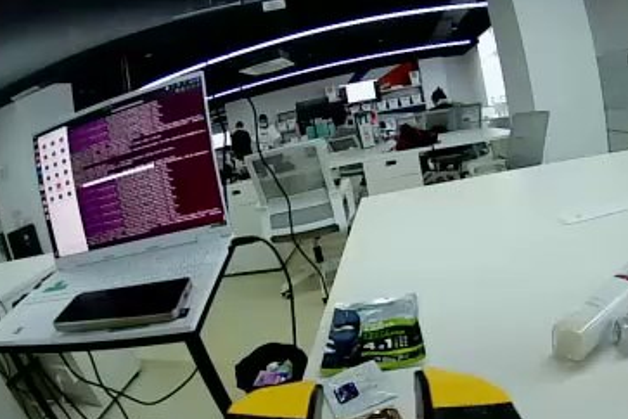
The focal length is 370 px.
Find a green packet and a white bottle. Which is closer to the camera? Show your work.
Green packet: at (376, 331), depth ≈ 43.6 cm
White bottle: at (576, 335), depth ≈ 28.7 cm
Comparison: 28.7 < 43.6
Answer: white bottle
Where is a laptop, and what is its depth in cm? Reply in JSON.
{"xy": [127, 172], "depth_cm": 46.4}
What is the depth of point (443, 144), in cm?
262.0
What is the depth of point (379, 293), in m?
0.55
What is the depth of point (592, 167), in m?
1.03
